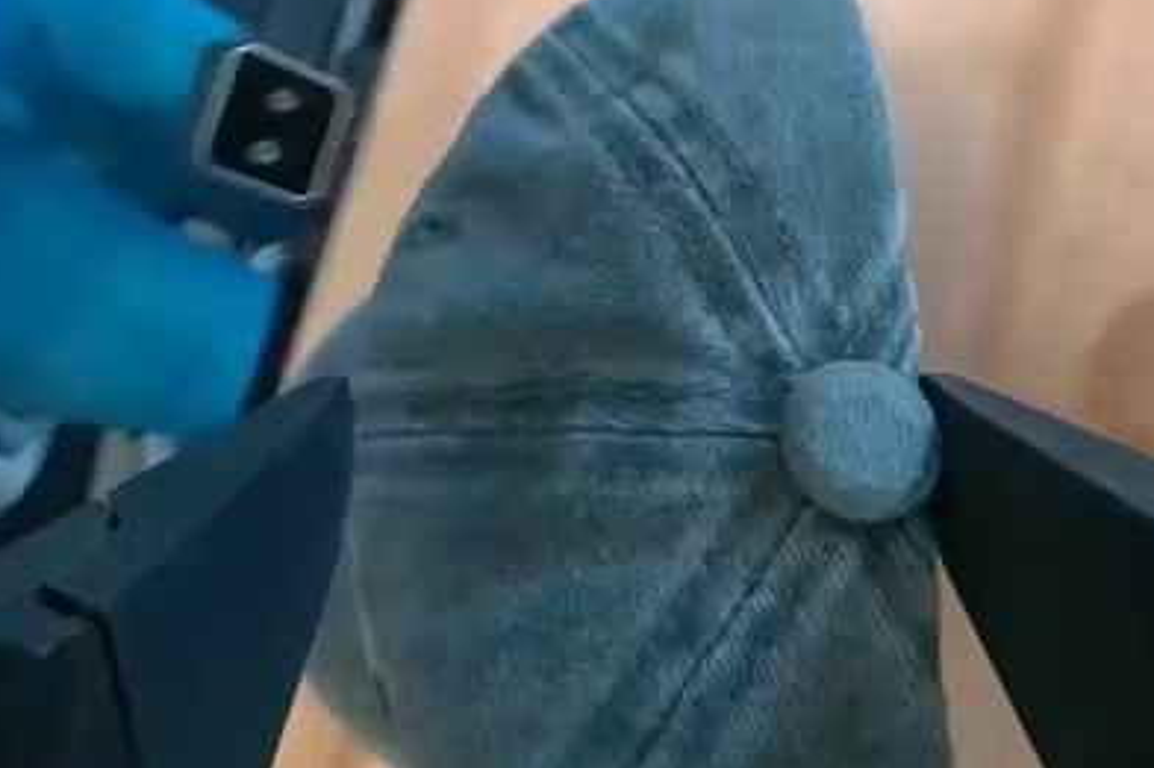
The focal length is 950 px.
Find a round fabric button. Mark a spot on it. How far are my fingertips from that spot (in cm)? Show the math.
Where the fingertips would meet: pixel (648, 410), depth ≈ 10.9 cm
Round fabric button: pixel (858, 419), depth ≈ 9.7 cm
Forward = object depth − fingertip depth = 9.7 − 10.9 = -1.2 cm
Right of the fingertips ≈ 2.0 cm
Down from the fingertips ≈ -0.1 cm
Straight-line distance = √(forward² + right² + down²) = √((-1.2)² + 2.0² + (-0.1)²) = 2.3 cm
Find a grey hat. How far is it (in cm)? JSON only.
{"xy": [637, 598], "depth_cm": 10.0}
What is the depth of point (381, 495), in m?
0.120
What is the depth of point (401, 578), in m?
0.116
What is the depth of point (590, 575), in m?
0.103
